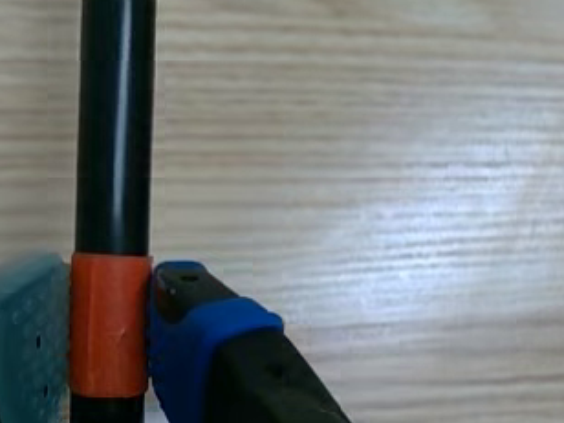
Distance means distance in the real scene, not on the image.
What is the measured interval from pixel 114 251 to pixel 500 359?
15.3 centimetres

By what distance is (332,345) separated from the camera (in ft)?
0.659

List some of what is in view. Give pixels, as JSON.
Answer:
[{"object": "orange band", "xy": [110, 325]}]

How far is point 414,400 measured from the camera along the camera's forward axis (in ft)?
0.713

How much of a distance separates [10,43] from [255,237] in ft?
0.247

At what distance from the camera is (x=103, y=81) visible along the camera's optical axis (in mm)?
113

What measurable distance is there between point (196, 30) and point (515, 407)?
0.154 metres

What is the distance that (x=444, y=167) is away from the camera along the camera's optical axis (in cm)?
20.4

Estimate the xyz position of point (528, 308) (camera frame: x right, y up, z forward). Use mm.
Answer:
(74, -30, 227)

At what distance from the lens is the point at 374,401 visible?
21.1 centimetres

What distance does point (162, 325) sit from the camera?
107 mm

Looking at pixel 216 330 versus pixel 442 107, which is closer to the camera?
pixel 216 330

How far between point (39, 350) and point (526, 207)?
158 millimetres

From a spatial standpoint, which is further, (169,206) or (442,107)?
(442,107)

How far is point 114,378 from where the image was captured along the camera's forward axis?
11.2 cm

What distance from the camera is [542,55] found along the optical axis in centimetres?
21.0

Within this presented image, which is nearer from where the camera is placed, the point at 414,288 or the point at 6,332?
the point at 6,332

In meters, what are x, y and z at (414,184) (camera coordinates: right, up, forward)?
(0.035, 0.007, 0.201)
